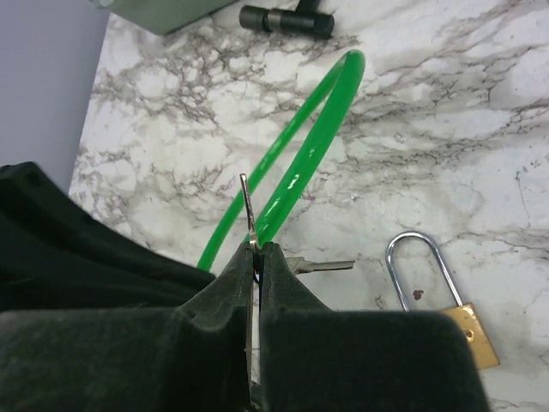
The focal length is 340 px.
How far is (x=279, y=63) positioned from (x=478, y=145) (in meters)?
0.24

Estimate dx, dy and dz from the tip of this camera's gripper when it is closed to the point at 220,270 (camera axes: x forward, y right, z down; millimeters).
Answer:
(259, -62, 56)

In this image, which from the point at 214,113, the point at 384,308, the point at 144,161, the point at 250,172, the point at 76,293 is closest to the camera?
the point at 76,293

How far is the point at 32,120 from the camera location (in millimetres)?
627

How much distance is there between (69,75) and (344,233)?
2.145ft

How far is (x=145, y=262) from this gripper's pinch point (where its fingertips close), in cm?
7.1

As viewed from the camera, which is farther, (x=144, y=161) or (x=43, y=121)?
(x=43, y=121)

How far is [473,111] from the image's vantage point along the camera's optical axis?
0.28 meters

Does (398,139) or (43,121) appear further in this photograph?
(43,121)

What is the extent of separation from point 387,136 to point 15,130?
658mm

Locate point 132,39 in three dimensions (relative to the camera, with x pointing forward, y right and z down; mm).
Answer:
(599, -260, -305)

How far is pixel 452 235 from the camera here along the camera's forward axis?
0.28m

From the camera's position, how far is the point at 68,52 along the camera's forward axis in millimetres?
656

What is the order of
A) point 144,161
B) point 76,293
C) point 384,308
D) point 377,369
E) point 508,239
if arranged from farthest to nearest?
point 144,161
point 384,308
point 508,239
point 76,293
point 377,369

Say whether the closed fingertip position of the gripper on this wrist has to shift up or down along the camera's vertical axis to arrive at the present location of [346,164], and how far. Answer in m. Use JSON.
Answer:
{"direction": "up", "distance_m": 0.064}

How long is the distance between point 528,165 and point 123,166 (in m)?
0.54

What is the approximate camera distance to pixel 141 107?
55.2 centimetres

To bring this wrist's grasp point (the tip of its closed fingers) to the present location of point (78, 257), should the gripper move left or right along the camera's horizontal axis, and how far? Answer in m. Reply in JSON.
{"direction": "left", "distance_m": 0.089}

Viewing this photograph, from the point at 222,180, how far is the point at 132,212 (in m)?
0.19

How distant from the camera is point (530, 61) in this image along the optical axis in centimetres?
26.4

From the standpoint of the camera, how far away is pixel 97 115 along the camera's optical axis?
63.1 centimetres

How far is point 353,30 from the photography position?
0.35 meters

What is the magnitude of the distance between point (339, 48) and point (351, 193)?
16.1cm

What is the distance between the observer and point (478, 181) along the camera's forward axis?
10.71 inches

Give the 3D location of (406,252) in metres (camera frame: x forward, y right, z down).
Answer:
(0.294, 0.113, 0.039)

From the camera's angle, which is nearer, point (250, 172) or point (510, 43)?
point (510, 43)

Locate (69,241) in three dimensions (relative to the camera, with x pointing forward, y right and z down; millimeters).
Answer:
(165, -103, 16)
